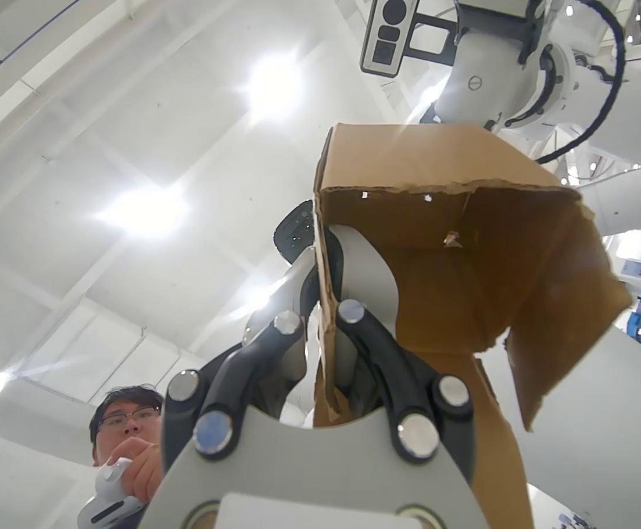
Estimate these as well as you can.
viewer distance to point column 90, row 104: 3.05 metres
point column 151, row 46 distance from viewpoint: 3.07 metres
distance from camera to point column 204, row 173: 3.78 metres
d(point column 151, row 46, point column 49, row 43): 1.08 metres
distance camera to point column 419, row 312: 0.19 metres
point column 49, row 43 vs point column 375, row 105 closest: Point column 49, row 43
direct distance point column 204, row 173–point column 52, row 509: 5.59 metres
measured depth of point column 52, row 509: 3.79 metres
